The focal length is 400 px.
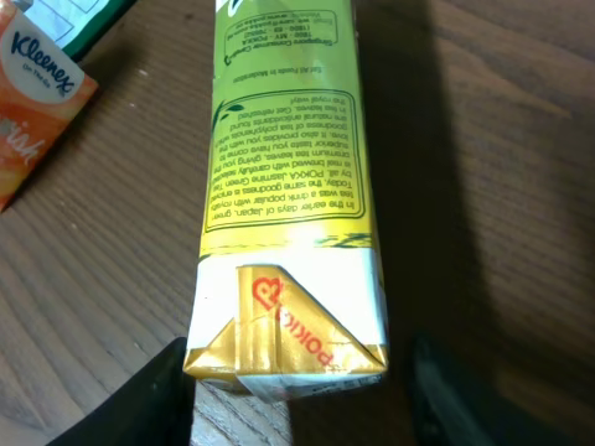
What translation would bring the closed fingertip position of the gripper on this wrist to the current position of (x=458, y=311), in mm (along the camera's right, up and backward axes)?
(49, 9, -22)

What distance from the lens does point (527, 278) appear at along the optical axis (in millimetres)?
116

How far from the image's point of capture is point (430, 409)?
79 mm

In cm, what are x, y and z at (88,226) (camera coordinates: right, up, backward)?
(-8.3, -0.1, -15.8)

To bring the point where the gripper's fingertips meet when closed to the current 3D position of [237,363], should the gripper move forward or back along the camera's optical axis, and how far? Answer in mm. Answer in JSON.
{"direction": "back", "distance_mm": 26}

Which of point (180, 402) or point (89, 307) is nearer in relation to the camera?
point (180, 402)

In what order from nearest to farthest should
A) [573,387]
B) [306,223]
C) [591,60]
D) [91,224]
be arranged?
1. [306,223]
2. [573,387]
3. [591,60]
4. [91,224]

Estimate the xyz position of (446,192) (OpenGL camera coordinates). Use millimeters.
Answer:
(48, 10, -130)

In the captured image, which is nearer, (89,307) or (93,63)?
(89,307)

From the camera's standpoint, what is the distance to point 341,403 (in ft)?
0.377

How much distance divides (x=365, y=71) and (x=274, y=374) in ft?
0.408

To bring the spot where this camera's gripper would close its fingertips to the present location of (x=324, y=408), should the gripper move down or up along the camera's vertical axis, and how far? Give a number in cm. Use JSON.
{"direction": "down", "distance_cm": 1.9}

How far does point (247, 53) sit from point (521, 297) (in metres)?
0.098

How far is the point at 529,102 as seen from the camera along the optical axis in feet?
0.442

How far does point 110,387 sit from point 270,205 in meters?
0.099

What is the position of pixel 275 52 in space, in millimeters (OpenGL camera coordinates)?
(-5, 37, -88)

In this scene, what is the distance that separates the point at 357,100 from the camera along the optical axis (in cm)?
8.5

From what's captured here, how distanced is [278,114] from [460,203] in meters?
0.074

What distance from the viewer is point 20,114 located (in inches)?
6.13

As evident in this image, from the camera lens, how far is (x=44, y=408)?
13.5 cm

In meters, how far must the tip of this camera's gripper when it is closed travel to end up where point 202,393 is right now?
0.045

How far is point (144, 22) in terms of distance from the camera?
195 millimetres

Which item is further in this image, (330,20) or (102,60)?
(102,60)

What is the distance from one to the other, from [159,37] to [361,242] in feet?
0.547

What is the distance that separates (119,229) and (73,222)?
0.023 metres

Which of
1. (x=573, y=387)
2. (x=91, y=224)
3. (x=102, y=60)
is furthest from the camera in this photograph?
(x=102, y=60)

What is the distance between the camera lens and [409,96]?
0.479 feet
